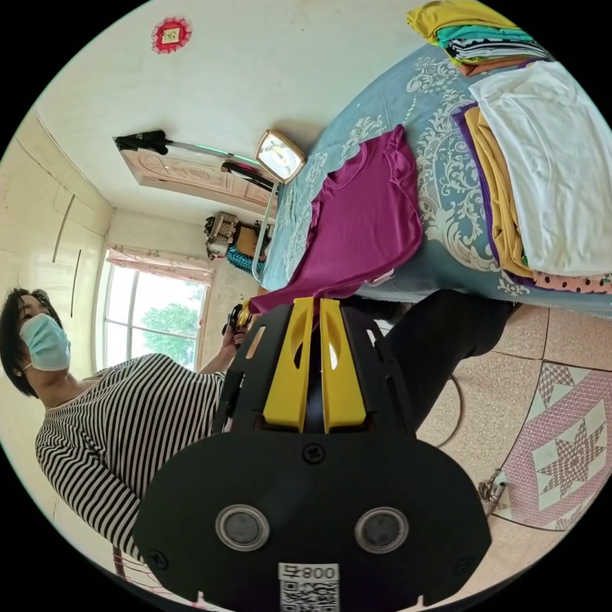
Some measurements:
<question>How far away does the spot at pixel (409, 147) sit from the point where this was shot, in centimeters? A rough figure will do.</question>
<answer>44</answer>
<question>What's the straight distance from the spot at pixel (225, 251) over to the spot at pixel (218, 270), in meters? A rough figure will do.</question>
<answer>0.85</answer>
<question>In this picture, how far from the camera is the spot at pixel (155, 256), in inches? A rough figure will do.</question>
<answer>134</answer>
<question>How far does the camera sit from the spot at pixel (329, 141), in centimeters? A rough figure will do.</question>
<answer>103</answer>
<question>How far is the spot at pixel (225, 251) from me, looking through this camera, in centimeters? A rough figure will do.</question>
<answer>342</answer>
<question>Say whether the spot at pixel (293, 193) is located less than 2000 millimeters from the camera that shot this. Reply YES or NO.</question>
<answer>YES</answer>
